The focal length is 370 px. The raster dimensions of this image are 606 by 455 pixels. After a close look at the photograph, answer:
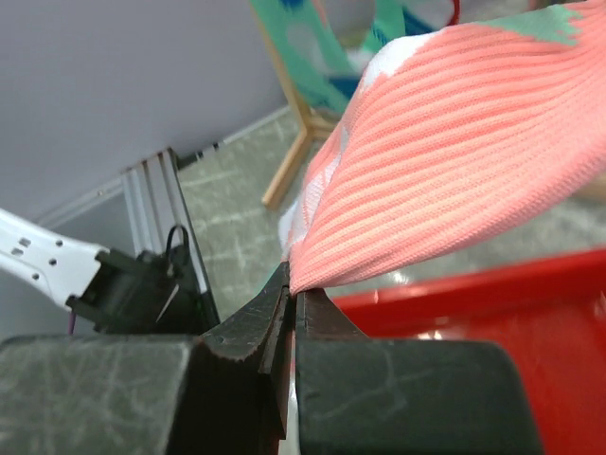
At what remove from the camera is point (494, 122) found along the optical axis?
108 mm

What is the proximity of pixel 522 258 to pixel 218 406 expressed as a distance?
43.5cm

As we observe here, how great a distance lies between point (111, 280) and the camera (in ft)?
1.14

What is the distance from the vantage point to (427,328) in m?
0.39

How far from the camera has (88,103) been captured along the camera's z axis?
519 millimetres

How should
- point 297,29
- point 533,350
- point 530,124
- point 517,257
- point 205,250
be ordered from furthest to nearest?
1. point 205,250
2. point 517,257
3. point 533,350
4. point 297,29
5. point 530,124

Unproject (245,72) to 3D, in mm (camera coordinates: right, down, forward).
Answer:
(-99, -235, 570)

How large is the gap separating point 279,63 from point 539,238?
353mm

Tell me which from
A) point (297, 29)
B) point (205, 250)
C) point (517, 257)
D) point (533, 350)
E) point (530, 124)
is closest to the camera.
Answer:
point (530, 124)

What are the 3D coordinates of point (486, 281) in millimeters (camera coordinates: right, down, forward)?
(156, 49, 327)

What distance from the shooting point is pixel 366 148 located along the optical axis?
11.2 cm

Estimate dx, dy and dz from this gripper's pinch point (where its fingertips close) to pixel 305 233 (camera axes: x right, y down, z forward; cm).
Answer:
(0.4, -1.6, -3.1)

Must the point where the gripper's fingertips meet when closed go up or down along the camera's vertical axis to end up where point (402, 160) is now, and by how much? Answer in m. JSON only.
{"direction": "up", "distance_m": 0.038}

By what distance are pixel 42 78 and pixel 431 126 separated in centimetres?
55.1

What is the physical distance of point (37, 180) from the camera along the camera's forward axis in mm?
575

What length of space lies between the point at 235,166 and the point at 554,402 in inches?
19.08

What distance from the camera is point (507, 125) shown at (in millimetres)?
107

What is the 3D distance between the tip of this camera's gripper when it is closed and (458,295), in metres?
0.24

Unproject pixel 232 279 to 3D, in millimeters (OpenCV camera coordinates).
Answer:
(-101, 70, 484)

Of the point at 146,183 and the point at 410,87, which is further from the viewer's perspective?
the point at 146,183

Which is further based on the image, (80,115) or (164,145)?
(164,145)

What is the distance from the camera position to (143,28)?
1.545ft

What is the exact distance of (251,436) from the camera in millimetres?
60

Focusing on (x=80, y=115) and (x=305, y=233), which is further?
(x=80, y=115)

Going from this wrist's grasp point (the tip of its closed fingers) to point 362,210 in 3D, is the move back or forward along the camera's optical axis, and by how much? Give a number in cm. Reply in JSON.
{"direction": "back", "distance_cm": 4.1}

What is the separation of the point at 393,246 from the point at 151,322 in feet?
1.07
